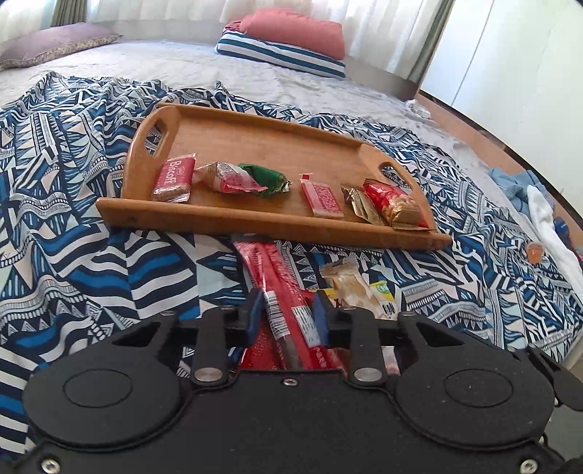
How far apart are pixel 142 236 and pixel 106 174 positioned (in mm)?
80

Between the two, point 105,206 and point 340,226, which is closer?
point 105,206

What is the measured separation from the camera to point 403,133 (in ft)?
2.305

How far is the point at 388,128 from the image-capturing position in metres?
0.693

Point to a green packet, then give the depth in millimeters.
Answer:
(267, 179), 258 millimeters

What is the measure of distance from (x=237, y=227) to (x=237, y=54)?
45.24 inches

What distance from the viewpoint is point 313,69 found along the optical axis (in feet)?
3.733

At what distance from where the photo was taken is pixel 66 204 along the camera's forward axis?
18.1cm

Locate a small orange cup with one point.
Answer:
(535, 251)

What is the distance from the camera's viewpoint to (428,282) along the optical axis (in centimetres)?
25.2

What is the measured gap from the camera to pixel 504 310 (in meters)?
0.254

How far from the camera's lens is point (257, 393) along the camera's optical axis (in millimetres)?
54

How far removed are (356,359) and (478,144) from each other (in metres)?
1.380

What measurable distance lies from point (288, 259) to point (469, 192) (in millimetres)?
554

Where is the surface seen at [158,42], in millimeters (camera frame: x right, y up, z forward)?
(-686, 973, 1044)

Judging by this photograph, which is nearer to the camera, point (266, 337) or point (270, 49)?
point (266, 337)

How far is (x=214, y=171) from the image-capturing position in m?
0.236

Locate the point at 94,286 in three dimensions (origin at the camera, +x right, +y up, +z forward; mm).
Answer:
(-132, -38, 146)

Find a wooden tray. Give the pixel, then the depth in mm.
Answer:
(254, 222), 218 mm

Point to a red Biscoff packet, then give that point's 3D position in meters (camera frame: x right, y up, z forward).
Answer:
(173, 179), at (-0.104, 0.045, 0.224)

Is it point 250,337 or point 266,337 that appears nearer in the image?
point 250,337

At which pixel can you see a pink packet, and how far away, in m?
[324,201], 0.285 m

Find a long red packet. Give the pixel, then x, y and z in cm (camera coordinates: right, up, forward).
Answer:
(276, 276), at (-0.8, -2.8, 16.2)
